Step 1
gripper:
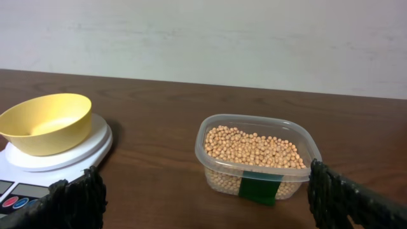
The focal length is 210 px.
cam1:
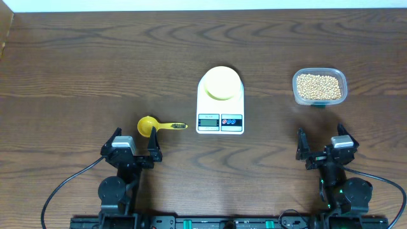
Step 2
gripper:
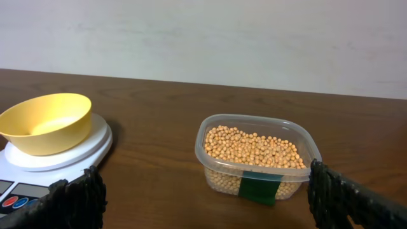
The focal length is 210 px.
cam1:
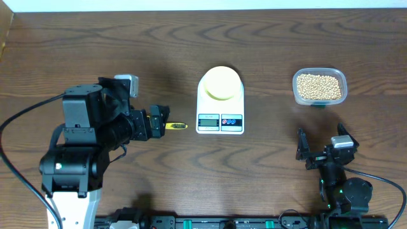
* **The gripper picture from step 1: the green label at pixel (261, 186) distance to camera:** 0.257 m
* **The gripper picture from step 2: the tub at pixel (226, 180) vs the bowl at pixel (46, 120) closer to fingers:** The tub
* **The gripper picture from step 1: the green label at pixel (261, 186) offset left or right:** Right: 0.074 m
